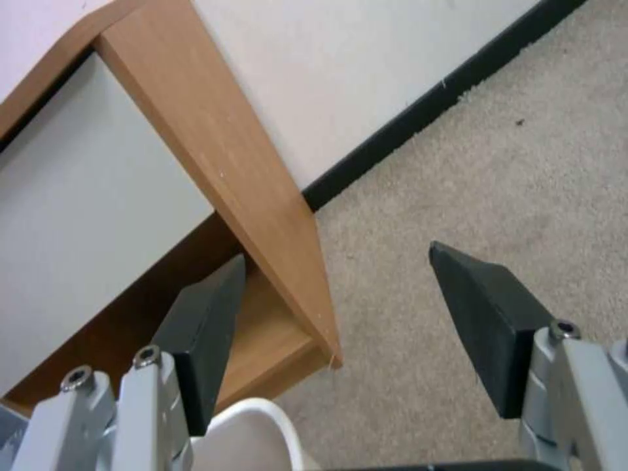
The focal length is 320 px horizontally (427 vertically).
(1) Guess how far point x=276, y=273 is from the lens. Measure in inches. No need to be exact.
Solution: 17 in from the camera.
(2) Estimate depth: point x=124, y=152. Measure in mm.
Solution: The camera is 313 mm from point x=124, y=152.
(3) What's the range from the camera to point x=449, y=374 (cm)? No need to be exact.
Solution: The depth is 41 cm.
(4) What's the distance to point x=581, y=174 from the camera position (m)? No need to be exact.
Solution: It's about 0.47 m away.
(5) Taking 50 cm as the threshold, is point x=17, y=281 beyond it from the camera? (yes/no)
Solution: no
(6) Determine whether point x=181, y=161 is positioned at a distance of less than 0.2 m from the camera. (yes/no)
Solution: no
